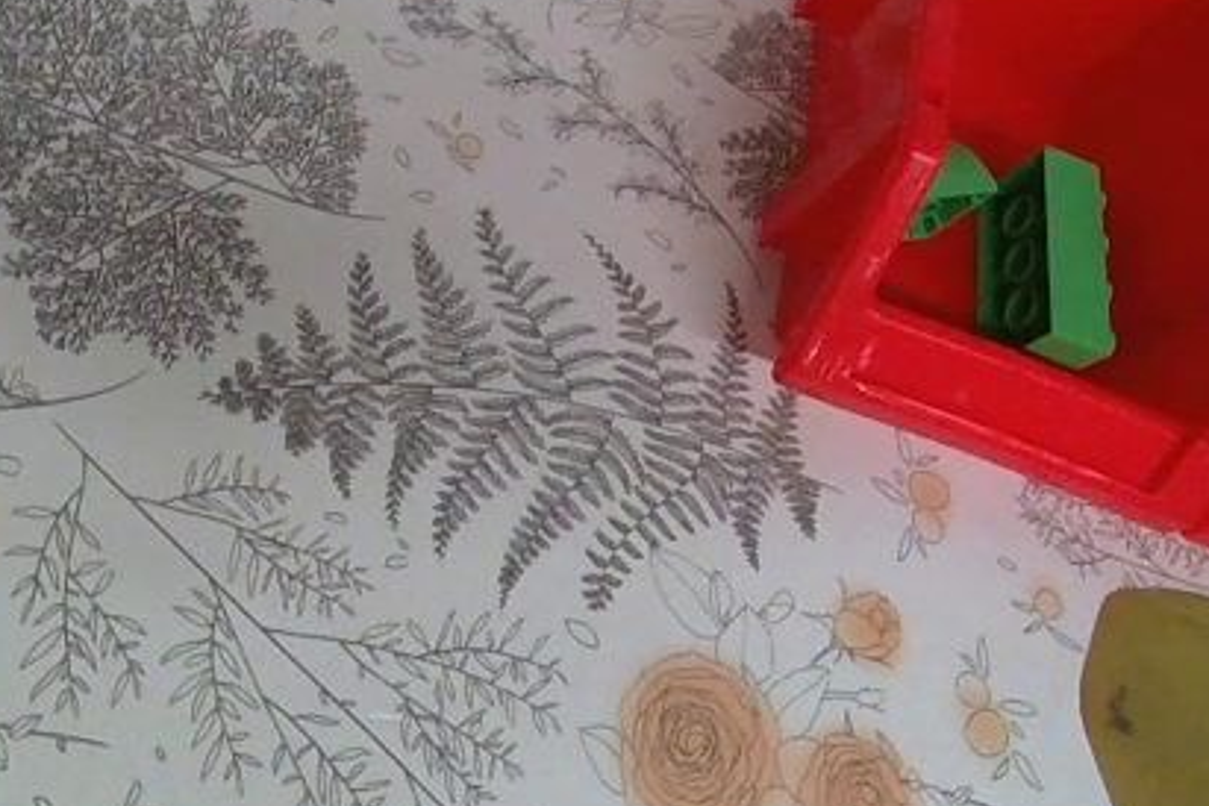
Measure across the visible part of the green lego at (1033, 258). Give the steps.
Physical size ≈ 3.5 cm
Edge pixels: (981, 258), (1104, 258)
Apparent size = 1104 − 981 = 123 px
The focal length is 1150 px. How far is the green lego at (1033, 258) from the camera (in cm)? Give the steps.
Depth = focal length × physical size ÷ apparent size = 1150 × 3.5 ÷ 123 = 32.7 cm
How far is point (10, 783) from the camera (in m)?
0.218
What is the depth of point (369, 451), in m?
0.269
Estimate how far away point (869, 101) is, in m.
0.313
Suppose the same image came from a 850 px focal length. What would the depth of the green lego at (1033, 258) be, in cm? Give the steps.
Depth = focal length × physical size ÷ apparent size = 850 × 3.5 ÷ 123 = 24.2 cm
